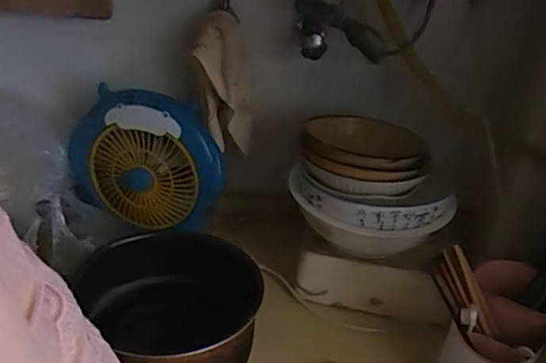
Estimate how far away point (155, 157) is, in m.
0.83
